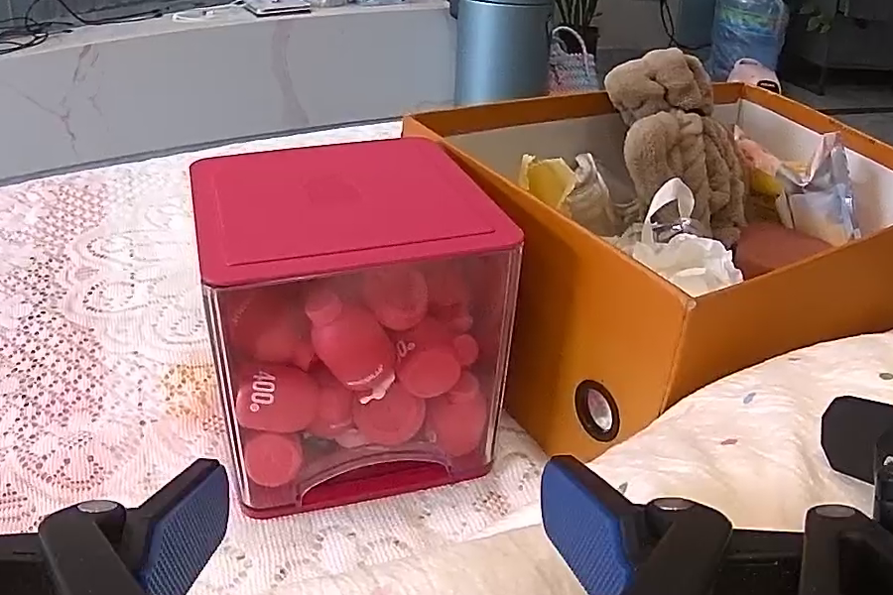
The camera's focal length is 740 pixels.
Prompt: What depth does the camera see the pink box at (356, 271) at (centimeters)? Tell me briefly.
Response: Seen from the camera, the pink box at (356, 271) lies at a depth of 25.0 centimeters.

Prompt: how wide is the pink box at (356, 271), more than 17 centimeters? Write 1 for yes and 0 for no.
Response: 0

